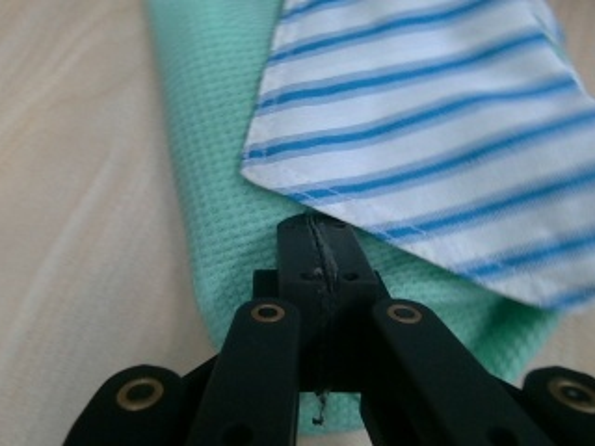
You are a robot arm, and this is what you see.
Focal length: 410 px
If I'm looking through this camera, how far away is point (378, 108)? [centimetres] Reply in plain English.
Point (378, 108) is at a depth of 11.0 cm.
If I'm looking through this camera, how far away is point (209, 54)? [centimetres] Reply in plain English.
Point (209, 54) is at a depth of 10.9 cm.
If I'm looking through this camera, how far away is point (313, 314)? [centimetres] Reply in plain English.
Point (313, 314) is at a depth of 7.6 cm.
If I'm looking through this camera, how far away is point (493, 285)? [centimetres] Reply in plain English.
Point (493, 285) is at a depth of 9.4 cm.
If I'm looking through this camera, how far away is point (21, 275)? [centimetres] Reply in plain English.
Point (21, 275) is at a depth of 11.0 cm.
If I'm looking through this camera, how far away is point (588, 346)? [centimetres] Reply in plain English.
Point (588, 346) is at a depth of 12.6 cm.
